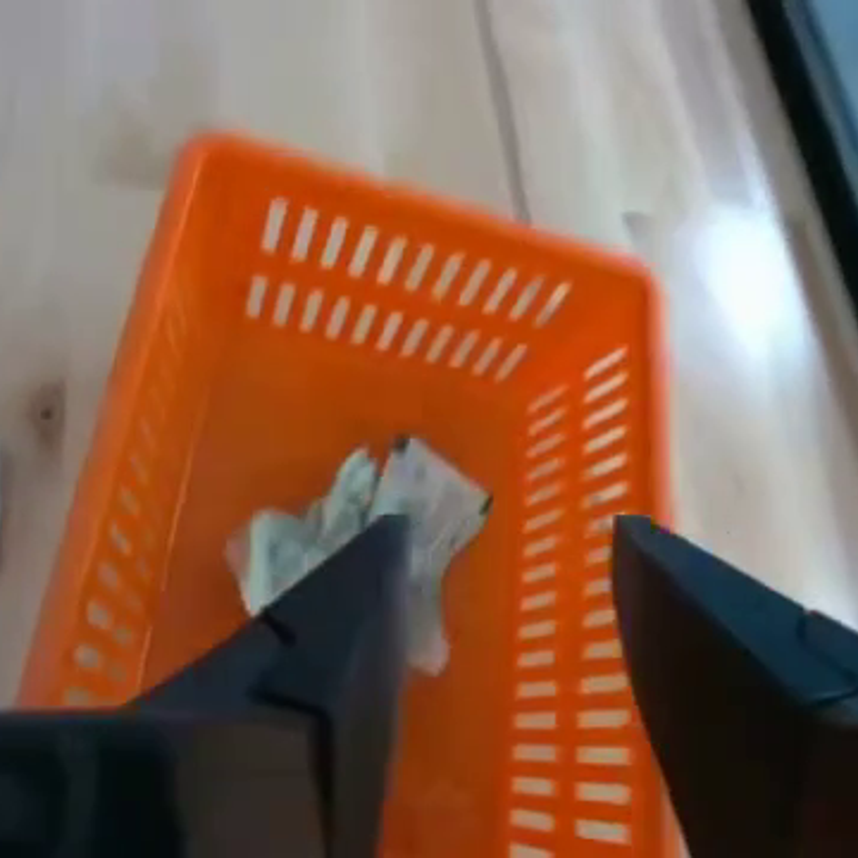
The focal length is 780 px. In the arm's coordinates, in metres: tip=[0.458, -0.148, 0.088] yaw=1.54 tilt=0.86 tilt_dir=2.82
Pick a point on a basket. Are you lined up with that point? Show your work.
Basket: pixel (361, 318)
Going straight down, the gripper lands at: (379, 659)
Gap right in the picture ≈ -0.014 m
Gap up in the picture ≈ 0.082 m
Picture right, in the arm's axes = (cos(yaw), sin(yaw)) = (cos(1.54), sin(1.54)) = (0.031, 1.000)
Picture up, in the arm's axes = (-sin(yaw), cos(yaw)) = (-1.000, 0.031)
Move = gap right · picture right + gap up · picture up = -0.014 · (0.031, 1.000) + 0.082 · (-1.000, 0.031) = (-0.082, -0.011) m
New position = tip + move = (0.458, -0.148) + (-0.082, -0.011) = (0.376, -0.159) m
Length of the move = √((-0.082)² + (-0.011)²) = 0.083 m
Lined up (within 0.02 m)? 0.083 ≥ 0.02, so no
